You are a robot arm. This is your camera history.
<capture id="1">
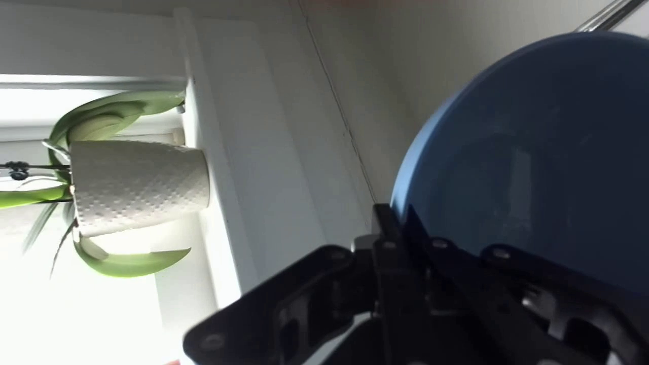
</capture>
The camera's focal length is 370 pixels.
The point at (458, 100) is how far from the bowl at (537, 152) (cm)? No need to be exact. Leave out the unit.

7

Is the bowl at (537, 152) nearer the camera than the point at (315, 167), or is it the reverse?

bowl at (537, 152)

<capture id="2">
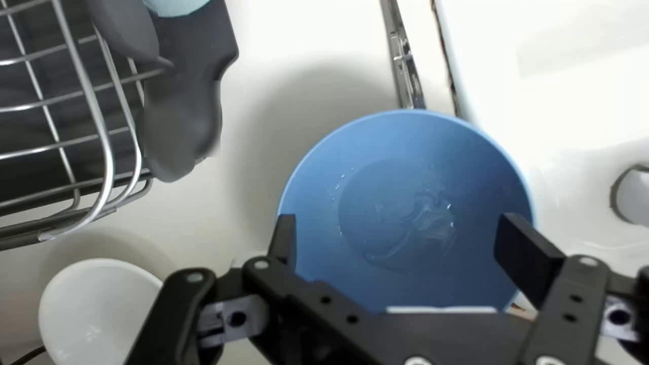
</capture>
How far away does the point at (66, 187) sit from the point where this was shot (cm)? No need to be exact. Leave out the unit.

27

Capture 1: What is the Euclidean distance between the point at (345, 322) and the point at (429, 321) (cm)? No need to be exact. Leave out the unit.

4

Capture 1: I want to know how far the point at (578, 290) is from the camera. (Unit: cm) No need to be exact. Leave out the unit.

10

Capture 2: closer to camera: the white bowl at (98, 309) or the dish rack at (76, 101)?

dish rack

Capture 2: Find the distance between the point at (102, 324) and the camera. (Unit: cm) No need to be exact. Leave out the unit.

34

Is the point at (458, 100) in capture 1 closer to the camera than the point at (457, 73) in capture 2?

Yep

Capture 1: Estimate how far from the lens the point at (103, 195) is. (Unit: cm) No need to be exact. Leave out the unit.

30

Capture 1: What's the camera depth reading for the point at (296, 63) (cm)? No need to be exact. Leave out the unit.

46

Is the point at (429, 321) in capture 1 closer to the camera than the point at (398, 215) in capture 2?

Yep

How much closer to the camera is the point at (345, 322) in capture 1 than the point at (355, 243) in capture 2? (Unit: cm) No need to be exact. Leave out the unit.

15

